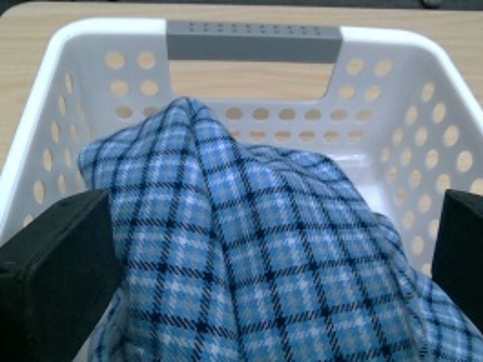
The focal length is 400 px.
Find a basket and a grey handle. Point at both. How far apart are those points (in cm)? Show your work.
Basket: at (421, 110), depth ≈ 18.7 cm
Grey handle: at (252, 40), depth ≈ 17.6 cm
Gap across the image ≈ 8.6 cm
Depth gap = 18.7 - 17.6 = 1.1 cm
Distance = √(gap across the image² + depth gap²) = √(8.6² + 1.1²) = 8.7 cm
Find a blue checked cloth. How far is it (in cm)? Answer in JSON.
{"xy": [265, 273], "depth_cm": 9.7}
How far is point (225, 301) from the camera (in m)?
0.091
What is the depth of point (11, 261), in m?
0.064
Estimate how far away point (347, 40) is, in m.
0.181
